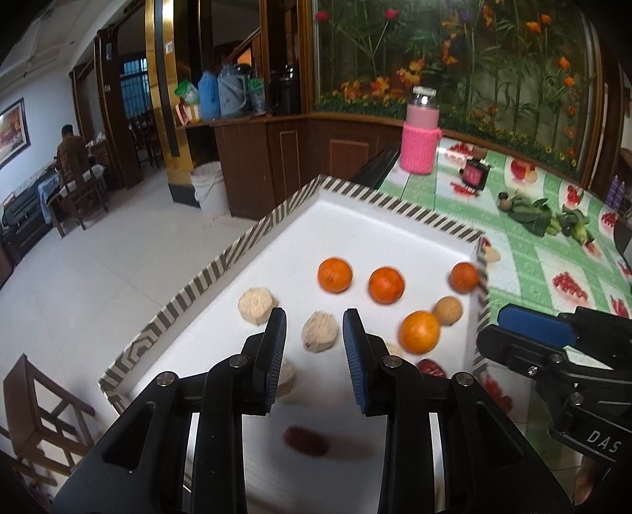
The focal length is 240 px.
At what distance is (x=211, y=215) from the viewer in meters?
1.816

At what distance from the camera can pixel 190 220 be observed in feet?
5.889

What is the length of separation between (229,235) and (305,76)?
45.01 inches

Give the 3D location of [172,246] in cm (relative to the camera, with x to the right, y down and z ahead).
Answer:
(-101.5, -8.9, 155.0)

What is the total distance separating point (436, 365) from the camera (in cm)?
15.1

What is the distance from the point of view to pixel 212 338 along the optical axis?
0.577 ft

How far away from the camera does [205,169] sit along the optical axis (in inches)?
67.40

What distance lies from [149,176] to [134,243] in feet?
6.241

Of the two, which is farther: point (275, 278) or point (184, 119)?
point (184, 119)

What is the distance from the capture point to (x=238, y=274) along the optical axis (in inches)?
8.81

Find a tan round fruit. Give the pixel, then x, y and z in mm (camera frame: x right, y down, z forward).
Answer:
[447, 310], at (115, 45, 183)

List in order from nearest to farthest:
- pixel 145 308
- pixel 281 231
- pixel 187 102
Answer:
1. pixel 281 231
2. pixel 145 308
3. pixel 187 102

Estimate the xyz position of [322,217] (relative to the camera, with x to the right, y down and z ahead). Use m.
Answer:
(0.011, -0.052, 0.304)

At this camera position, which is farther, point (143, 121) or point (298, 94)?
point (143, 121)

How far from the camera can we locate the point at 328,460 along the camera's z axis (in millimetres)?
115

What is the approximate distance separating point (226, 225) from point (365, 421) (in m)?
1.748

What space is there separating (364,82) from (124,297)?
75.22 inches

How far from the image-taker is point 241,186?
1578mm

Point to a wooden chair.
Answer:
(43,414)
